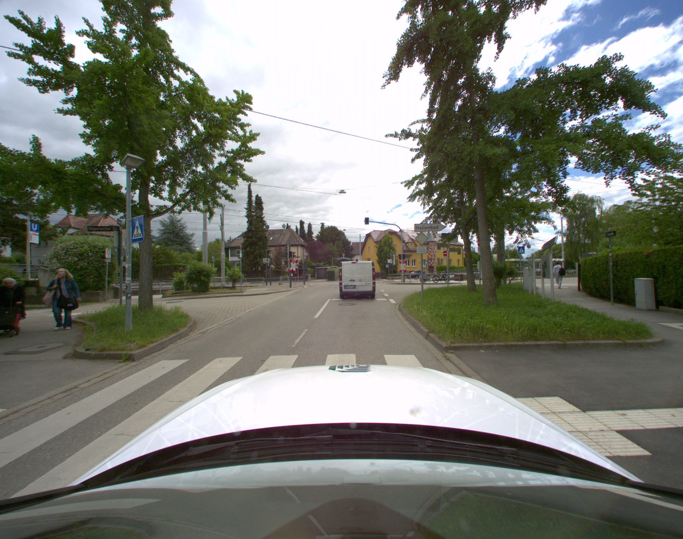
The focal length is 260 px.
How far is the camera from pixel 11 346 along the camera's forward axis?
5484 mm

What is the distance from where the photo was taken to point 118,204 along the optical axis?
7810 mm

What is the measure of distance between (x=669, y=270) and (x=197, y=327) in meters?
13.8

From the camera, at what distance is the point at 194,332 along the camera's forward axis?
6.80 metres

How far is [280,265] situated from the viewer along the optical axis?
47202 millimetres

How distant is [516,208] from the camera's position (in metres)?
12.0

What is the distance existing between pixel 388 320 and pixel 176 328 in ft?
18.4

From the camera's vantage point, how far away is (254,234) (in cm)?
4149

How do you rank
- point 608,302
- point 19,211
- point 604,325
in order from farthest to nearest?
point 19,211 → point 608,302 → point 604,325

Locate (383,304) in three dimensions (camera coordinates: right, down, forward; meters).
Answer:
(1.59, 1.54, 11.02)

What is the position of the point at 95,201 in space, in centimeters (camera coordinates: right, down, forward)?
(-768, -200, 783)

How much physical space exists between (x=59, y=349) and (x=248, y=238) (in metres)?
38.3

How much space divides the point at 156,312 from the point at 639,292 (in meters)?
15.5

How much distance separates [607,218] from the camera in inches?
2014

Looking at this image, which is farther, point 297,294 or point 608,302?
point 297,294

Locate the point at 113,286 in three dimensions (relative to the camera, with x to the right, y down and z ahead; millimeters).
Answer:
(-14706, 1145, 16140)

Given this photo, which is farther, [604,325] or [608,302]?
[608,302]

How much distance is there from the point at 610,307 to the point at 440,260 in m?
56.2

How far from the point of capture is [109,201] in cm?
777

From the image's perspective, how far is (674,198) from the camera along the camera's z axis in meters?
16.3

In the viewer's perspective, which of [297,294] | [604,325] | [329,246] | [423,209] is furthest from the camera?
[329,246]

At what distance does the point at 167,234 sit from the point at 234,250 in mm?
13576
